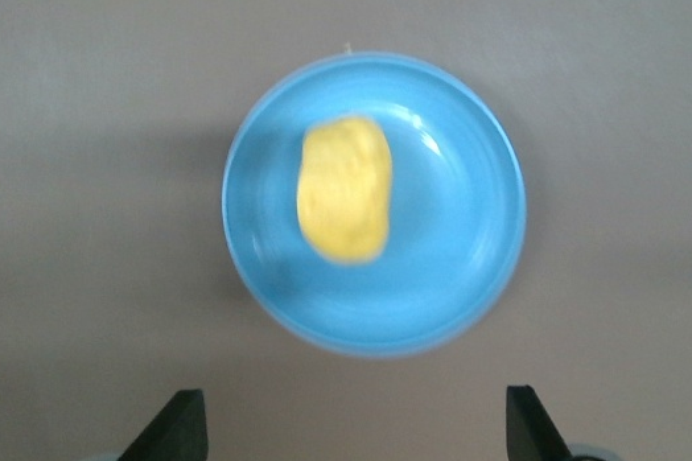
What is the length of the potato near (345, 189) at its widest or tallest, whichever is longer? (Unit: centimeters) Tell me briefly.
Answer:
From one end to the other, the potato near (345, 189) is roughly 9.1 cm.
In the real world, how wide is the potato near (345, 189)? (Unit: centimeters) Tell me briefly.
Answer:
Measured across, the potato near (345, 189) comes to 5.6 cm.
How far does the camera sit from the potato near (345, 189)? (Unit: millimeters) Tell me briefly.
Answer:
The potato near (345, 189) is at a depth of 305 mm.
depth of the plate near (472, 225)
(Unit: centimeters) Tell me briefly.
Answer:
In camera coordinates, the plate near (472, 225) has a depth of 34.2 cm.
